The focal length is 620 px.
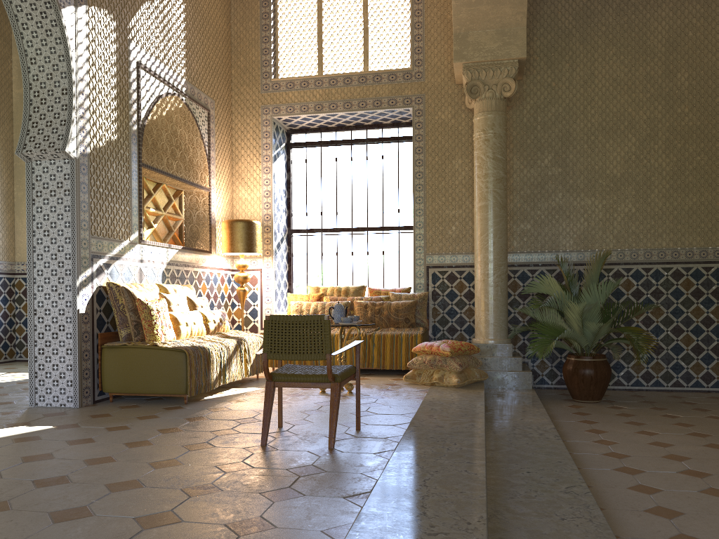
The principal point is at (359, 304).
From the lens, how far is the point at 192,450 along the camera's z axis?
557 cm

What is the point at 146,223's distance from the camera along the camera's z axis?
994 cm

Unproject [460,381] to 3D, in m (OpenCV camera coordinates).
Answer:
(1.49, 1.14, 9.17)

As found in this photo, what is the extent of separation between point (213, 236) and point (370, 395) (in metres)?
4.93

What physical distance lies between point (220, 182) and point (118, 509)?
348 inches

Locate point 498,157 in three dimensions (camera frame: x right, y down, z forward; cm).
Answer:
(239, -253, 1071)

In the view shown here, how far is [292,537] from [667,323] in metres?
9.58

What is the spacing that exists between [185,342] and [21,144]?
3166 millimetres

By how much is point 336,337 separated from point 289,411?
355 centimetres

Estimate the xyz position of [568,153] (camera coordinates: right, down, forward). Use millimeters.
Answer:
(3809, -2753, 11338)

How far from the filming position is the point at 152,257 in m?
9.51

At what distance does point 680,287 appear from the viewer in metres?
11.0

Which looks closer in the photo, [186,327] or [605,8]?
[186,327]

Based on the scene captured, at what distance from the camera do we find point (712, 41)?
1085 cm

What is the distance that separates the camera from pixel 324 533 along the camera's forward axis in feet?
11.8

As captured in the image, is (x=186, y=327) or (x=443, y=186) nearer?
(x=186, y=327)

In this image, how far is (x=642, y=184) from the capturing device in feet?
36.4

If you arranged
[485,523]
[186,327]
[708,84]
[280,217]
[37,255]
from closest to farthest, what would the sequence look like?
[485,523]
[37,255]
[186,327]
[708,84]
[280,217]

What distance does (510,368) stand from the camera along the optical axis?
1048cm

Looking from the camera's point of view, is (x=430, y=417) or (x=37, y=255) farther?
(x=37, y=255)

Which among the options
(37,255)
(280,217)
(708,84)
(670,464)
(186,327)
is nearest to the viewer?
(670,464)

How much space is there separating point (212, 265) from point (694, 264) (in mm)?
8682

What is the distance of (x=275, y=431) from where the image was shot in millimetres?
6293
